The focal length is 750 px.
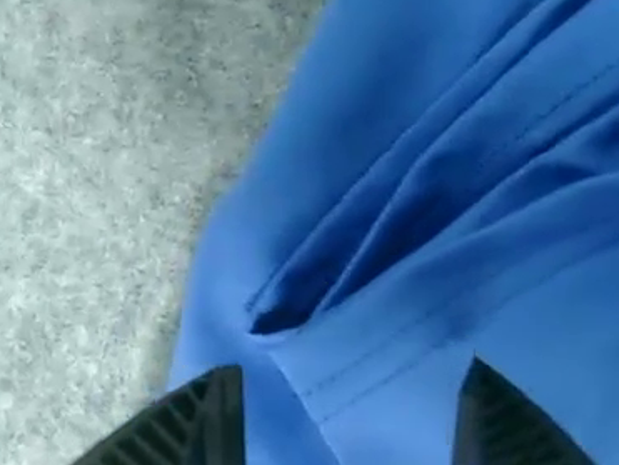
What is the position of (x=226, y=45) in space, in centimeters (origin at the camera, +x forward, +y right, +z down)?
(17.8, -2.0, -4.4)

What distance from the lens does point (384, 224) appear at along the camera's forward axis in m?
0.152

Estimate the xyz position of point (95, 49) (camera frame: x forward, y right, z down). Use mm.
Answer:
(186, -53, -45)

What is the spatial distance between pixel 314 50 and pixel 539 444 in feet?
0.314

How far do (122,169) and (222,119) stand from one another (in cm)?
3.0

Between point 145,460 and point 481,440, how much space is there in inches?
1.87

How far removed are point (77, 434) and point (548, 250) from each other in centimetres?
14.0

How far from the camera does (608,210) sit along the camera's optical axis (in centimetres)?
14.4

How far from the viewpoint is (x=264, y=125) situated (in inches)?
7.08

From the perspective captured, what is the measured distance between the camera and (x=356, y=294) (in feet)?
0.508

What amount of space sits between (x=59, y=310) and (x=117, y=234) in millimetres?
30

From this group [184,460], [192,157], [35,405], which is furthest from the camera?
[35,405]

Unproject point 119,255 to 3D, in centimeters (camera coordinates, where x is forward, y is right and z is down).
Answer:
(19.6, -5.0, 0.6)

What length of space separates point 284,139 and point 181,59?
0.037 metres

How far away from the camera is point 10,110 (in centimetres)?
19.5

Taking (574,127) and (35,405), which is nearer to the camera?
(574,127)

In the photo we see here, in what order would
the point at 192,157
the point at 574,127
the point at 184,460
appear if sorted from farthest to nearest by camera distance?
1. the point at 192,157
2. the point at 574,127
3. the point at 184,460

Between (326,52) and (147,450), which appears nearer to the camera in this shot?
(147,450)

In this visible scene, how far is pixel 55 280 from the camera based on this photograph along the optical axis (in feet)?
0.665

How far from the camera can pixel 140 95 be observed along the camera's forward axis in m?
0.186

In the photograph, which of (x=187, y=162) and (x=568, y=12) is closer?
(x=568, y=12)

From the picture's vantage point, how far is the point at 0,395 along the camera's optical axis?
0.215 meters

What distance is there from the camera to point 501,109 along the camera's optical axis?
148 millimetres
